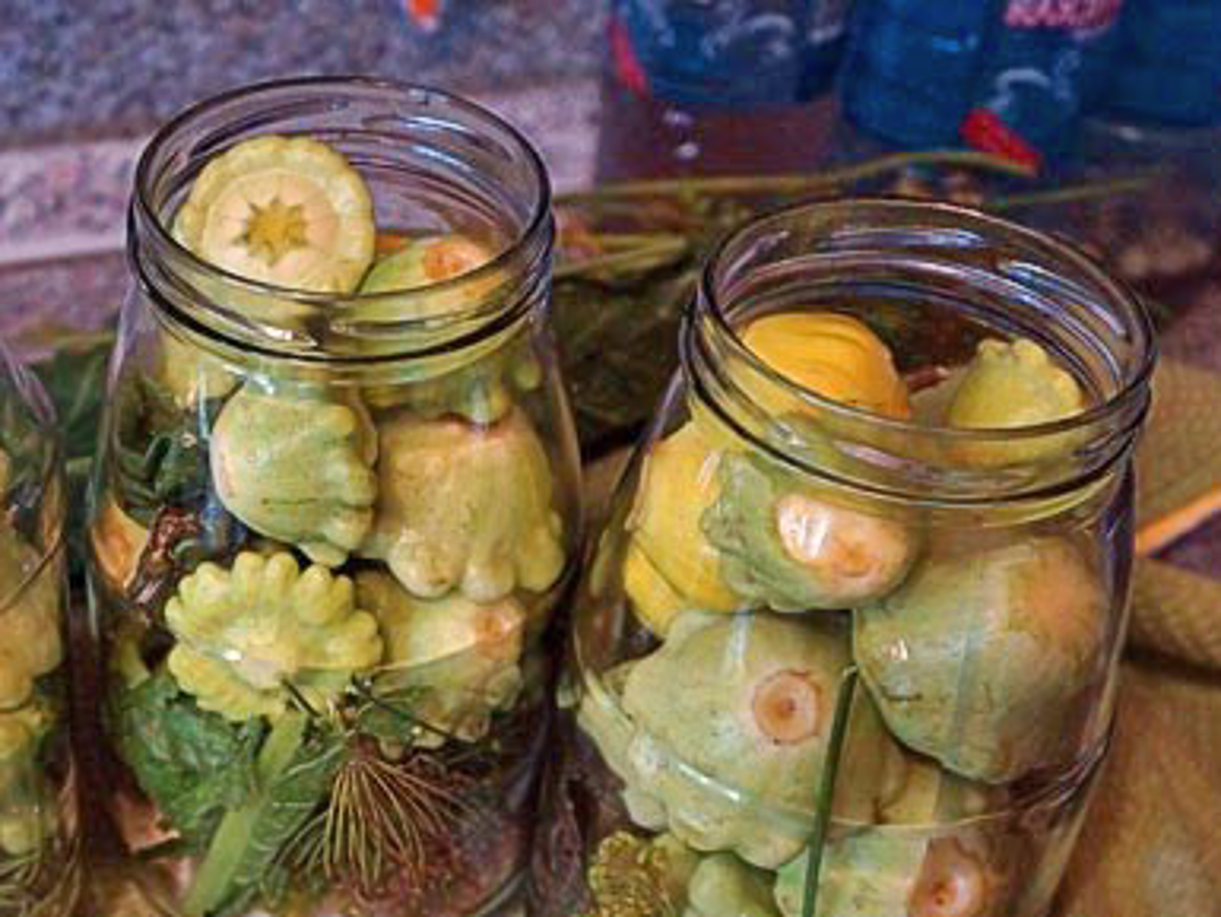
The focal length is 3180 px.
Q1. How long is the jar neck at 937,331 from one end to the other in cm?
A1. 8.6 cm

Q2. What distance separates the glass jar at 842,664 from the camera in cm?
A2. 56.2 cm

